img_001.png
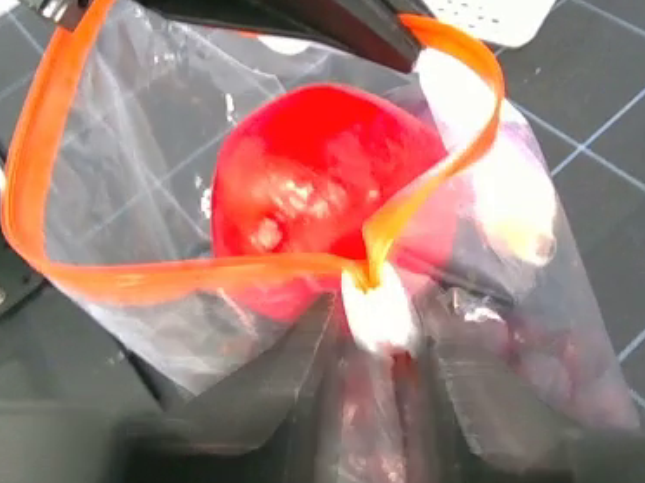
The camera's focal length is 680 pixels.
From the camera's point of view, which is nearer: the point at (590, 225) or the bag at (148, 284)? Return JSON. {"value": "bag at (148, 284)"}
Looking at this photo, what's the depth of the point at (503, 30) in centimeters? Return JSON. {"value_cm": 48.6}
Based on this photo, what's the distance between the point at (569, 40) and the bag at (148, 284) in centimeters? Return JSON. {"value_cm": 42.2}
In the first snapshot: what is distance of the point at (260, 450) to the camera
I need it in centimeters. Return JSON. {"value_cm": 6.4}
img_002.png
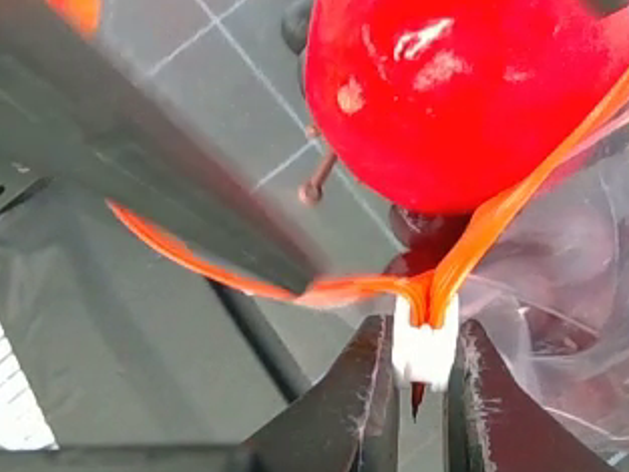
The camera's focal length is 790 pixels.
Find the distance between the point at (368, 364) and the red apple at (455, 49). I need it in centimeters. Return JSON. {"value_cm": 7.3}
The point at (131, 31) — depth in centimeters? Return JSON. {"value_cm": 47.8}
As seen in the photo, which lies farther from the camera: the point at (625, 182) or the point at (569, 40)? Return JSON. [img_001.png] {"value": "point at (569, 40)"}
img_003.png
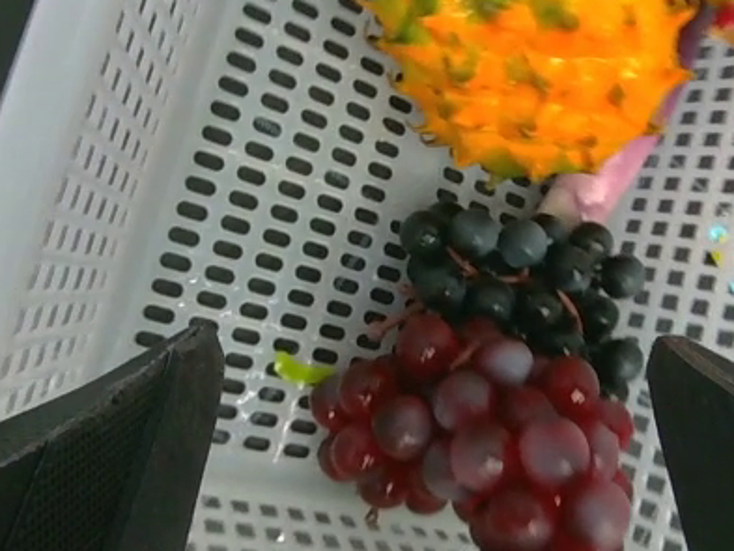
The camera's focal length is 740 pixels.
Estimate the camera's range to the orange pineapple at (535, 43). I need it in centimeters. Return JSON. {"value_cm": 20.6}
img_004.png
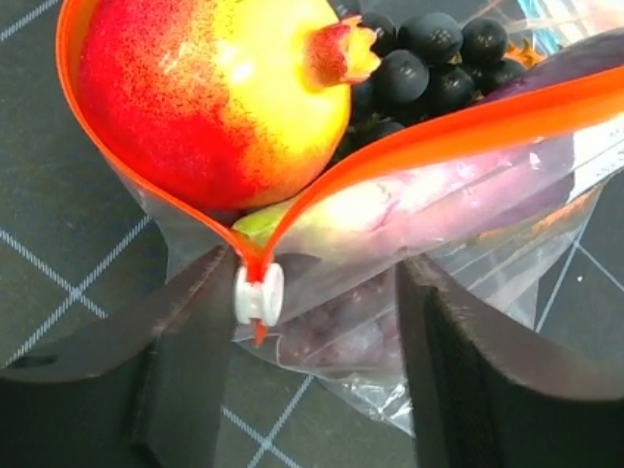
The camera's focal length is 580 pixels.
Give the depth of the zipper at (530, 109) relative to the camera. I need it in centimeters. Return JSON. {"value_cm": 11.8}
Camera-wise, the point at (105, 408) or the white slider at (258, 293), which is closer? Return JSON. {"value": "point at (105, 408)"}
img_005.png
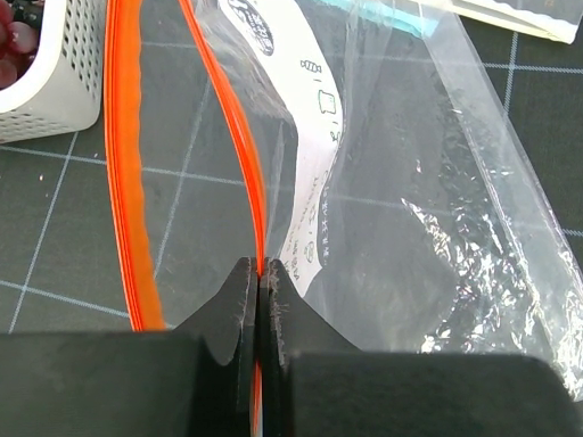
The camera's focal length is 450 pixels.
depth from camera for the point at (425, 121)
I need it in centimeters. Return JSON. {"value_cm": 30.4}
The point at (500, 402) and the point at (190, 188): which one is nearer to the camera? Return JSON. {"value": "point at (500, 402)"}
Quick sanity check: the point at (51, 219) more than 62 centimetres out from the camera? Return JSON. {"value": false}
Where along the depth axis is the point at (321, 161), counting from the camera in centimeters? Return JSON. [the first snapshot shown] {"value_cm": 17.7}
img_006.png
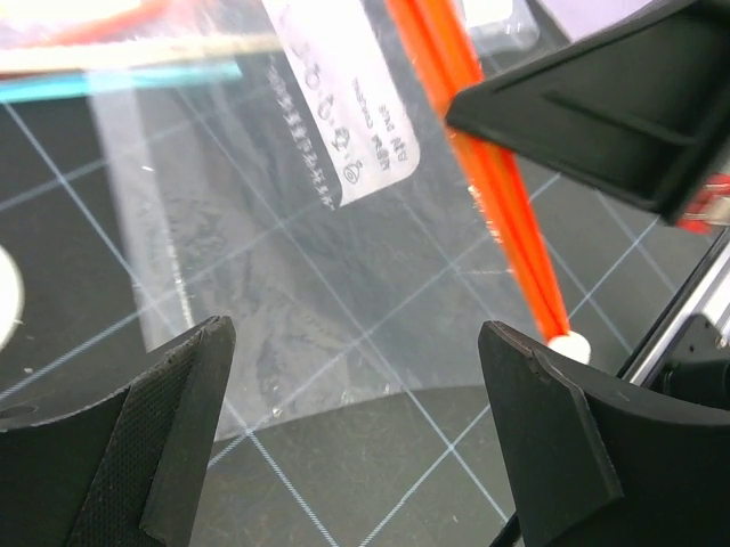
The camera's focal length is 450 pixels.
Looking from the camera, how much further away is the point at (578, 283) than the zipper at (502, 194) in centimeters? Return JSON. {"value_cm": 24.8}
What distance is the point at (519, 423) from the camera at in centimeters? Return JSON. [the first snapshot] {"value_cm": 8.0}
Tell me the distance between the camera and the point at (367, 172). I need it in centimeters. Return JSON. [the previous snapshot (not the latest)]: {"value_cm": 30.2}
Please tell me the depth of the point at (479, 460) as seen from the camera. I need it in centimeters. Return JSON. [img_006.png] {"value_cm": 34.6}
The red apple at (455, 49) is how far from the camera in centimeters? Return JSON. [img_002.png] {"value_cm": 15.5}
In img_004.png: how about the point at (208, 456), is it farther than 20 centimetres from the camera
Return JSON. {"value": false}
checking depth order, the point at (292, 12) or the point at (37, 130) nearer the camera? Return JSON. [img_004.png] {"value": "point at (292, 12)"}
